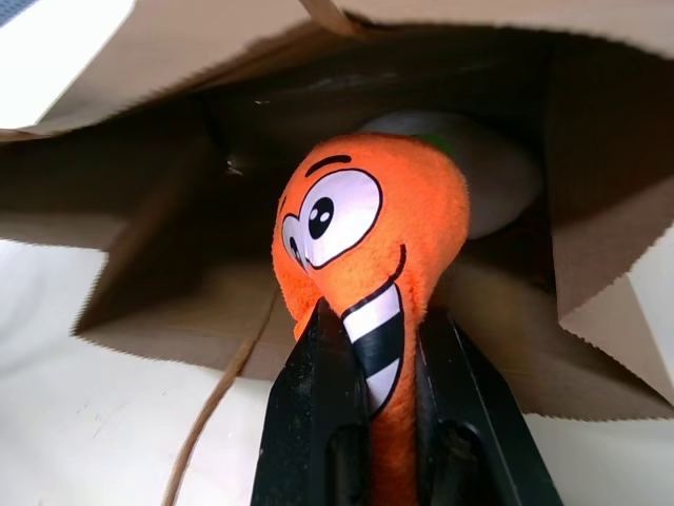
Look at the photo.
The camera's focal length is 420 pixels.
* **estimated depth of pixel <418, 332> (cm):** 7.3
* **camera range to pixel <42, 307> (cm):** 24.8
* **pixel <299, 176> range from camera (cm):** 10.0
